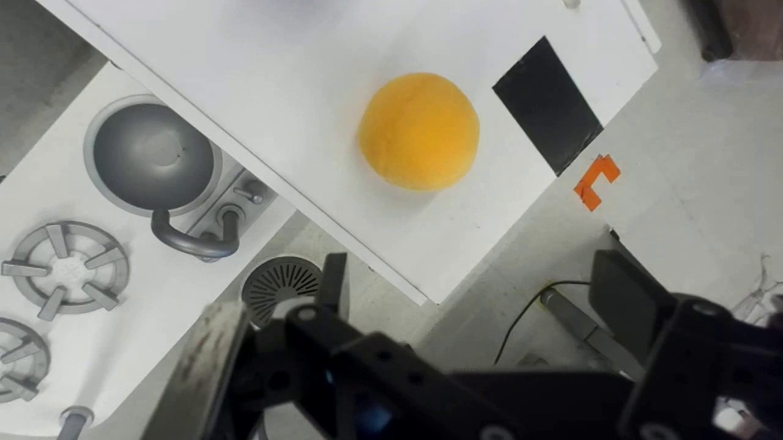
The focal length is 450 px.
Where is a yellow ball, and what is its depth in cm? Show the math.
Location: (419, 120)
Opposite edges: (364, 112), (476, 150)
Span in the image = √((476 − 364)² + (150 − 112)²) = 118 px
Actual span ≈ 6.6 cm
Depth = focal length × actual span ÷ span in the image = 450 × 6.6 ÷ 118 = 25.2 cm
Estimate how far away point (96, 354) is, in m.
0.641
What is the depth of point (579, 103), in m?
0.324
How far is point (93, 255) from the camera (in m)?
0.591
